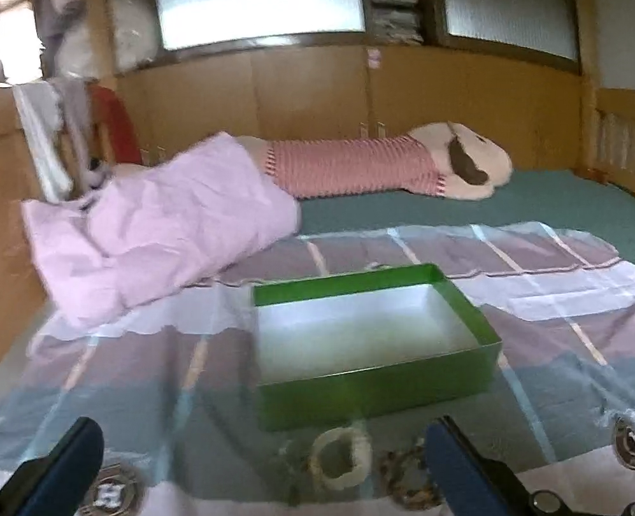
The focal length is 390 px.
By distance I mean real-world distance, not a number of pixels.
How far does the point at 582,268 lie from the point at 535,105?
3.354ft

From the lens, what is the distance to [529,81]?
133.2 cm

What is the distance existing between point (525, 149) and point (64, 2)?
5.904ft

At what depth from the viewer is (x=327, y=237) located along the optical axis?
0.869 meters

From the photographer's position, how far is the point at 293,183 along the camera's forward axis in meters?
1.108

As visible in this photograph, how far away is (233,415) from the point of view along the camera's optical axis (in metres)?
0.410

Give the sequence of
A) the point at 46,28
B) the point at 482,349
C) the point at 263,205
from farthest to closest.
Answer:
the point at 46,28, the point at 263,205, the point at 482,349

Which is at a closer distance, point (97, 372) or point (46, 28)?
point (97, 372)

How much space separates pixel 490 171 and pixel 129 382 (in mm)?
1115

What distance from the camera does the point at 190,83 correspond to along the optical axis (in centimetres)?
117.3

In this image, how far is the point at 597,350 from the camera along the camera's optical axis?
0.466m

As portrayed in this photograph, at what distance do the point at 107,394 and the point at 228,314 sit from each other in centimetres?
23.1

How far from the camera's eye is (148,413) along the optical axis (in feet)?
1.332

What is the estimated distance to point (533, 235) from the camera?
2.728 feet

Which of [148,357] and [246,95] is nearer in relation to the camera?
[148,357]

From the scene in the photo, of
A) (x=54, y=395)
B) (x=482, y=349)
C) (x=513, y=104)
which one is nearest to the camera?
(x=482, y=349)

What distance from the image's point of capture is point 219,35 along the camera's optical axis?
118.5 centimetres

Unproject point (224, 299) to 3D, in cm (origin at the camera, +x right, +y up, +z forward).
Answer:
(-15.5, -6.9, 63.9)

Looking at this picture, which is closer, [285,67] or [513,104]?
[285,67]

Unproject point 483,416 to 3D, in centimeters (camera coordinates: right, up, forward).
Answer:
(19.4, -17.1, 39.0)

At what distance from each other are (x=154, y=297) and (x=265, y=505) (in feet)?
1.421

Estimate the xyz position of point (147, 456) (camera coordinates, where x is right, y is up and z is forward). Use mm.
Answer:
(-177, -209, 348)

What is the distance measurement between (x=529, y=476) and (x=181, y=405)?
402 mm
